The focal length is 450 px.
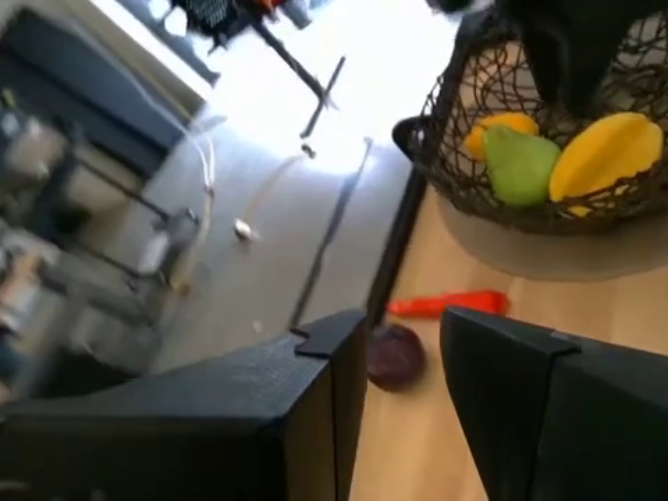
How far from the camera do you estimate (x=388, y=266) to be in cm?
57.4

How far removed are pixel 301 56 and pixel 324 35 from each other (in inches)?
10.23

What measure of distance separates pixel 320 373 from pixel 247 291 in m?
2.414

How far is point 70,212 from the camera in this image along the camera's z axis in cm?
342.6

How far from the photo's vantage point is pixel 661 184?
342 mm

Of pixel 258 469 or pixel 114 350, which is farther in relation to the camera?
pixel 114 350

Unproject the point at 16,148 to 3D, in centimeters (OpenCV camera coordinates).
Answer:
(-138.9, -44.8, 203.8)

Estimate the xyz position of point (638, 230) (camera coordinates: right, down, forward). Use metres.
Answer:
(0.276, -0.018, 0.391)

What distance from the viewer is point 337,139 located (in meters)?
2.528

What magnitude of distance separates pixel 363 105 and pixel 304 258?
101.0 centimetres

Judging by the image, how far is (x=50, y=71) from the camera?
9.280 feet

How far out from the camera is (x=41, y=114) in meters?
2.111

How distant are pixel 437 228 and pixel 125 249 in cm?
279.6

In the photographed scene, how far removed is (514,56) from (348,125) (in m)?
2.039

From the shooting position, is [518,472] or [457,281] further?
[457,281]

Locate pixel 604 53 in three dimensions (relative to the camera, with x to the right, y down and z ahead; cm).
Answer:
(16.5, -12.0, 26.4)

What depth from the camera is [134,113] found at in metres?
3.113

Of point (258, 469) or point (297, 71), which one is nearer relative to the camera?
point (258, 469)

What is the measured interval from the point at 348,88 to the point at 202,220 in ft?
3.886

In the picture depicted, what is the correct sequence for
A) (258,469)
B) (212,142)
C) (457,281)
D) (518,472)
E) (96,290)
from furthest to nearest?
(212,142)
(96,290)
(457,281)
(518,472)
(258,469)

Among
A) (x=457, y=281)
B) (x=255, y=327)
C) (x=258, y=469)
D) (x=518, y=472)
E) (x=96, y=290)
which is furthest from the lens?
(x=96, y=290)

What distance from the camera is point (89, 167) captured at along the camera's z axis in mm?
2410

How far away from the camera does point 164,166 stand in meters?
3.354
